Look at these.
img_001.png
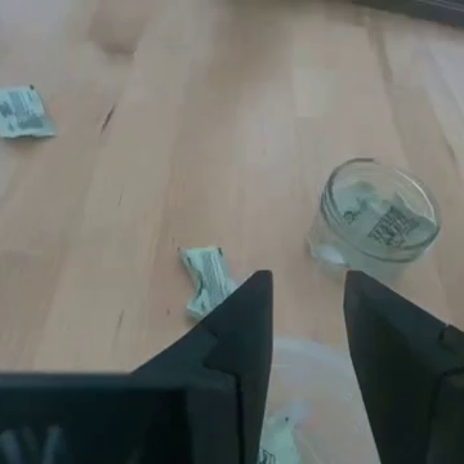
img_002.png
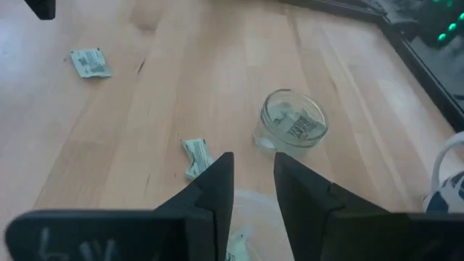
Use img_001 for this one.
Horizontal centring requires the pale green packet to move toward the right.
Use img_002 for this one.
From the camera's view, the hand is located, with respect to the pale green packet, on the right.
